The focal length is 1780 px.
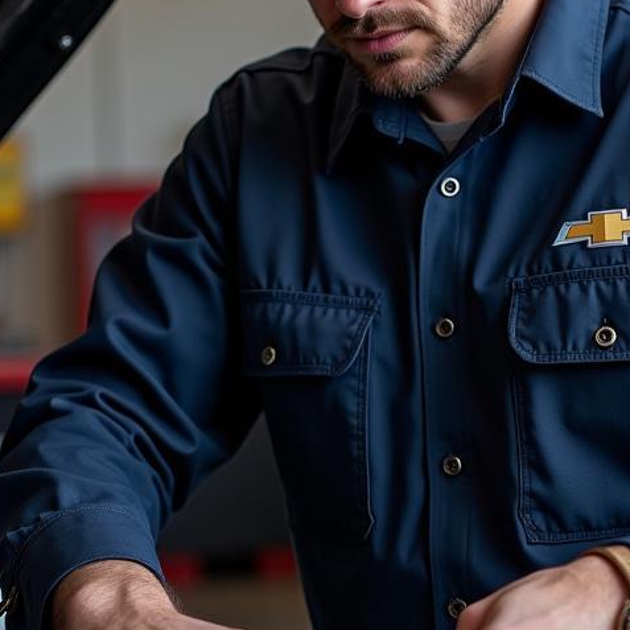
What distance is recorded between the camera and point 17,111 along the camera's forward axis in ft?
5.44

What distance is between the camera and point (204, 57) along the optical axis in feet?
34.1

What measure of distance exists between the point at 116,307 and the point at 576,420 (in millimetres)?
438

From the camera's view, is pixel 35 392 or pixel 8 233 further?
pixel 8 233

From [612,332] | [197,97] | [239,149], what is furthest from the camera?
[197,97]

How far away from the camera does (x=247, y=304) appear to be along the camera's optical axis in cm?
158

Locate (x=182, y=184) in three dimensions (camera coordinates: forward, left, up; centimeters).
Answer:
(164, 12, 12)

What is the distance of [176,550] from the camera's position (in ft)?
21.5

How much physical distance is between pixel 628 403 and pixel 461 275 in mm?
184

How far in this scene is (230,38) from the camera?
34.1ft

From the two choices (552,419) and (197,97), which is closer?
(552,419)

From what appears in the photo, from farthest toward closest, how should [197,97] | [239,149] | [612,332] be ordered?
[197,97]
[239,149]
[612,332]

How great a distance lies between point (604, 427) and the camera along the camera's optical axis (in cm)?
139

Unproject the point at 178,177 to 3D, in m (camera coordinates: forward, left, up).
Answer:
(1.65, 0.13, 0.13)

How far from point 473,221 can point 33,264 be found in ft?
30.2

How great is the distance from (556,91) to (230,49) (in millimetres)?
9108

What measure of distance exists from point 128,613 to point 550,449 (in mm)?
359

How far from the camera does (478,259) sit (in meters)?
1.46

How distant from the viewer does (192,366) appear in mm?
1592

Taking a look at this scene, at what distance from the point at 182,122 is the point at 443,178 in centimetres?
906

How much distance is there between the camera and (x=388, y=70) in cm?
142

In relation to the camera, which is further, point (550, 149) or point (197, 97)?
point (197, 97)

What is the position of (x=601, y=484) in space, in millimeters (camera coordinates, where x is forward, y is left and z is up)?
(1383, -224, -132)
